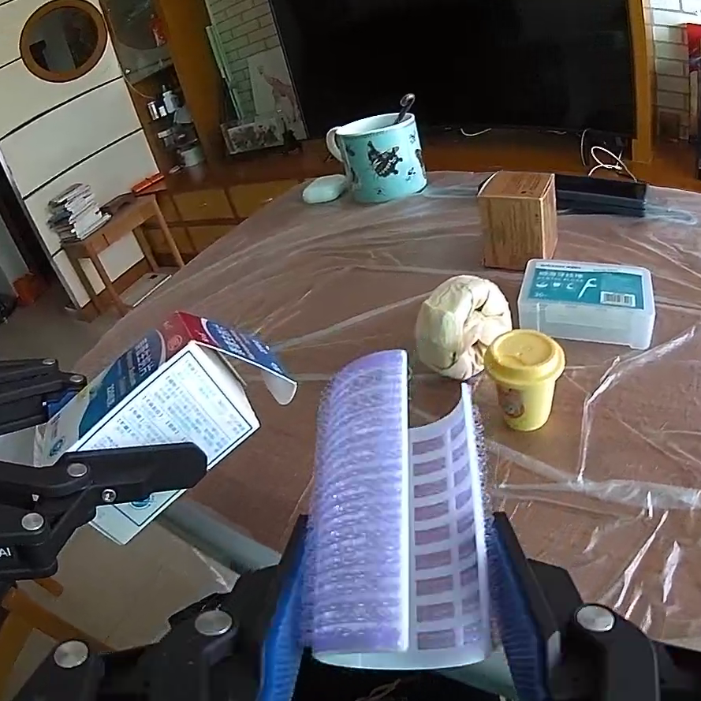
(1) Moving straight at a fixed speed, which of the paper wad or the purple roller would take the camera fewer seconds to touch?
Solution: the purple roller
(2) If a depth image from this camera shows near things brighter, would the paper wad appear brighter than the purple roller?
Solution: no
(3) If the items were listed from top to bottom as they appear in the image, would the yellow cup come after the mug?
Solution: yes
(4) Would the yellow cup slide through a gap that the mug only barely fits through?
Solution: yes
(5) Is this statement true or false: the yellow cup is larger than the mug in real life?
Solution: false
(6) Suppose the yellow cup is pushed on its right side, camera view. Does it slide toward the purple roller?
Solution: yes
